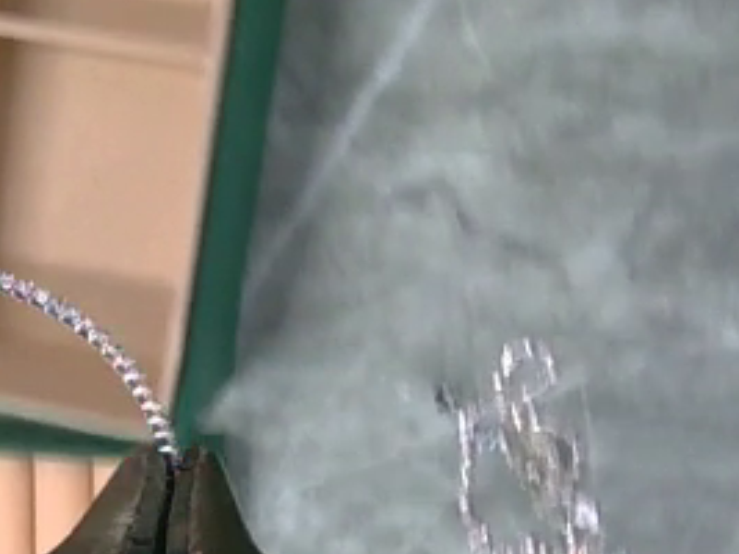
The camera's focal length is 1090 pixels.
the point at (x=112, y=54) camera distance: 25 centimetres
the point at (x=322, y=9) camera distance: 28 centimetres
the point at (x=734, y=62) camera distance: 27 centimetres
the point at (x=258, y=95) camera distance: 26 centimetres
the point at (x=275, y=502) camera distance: 30 centimetres
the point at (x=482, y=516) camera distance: 29 centimetres
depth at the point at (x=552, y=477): 29 centimetres
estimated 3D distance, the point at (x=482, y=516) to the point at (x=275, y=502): 6 centimetres
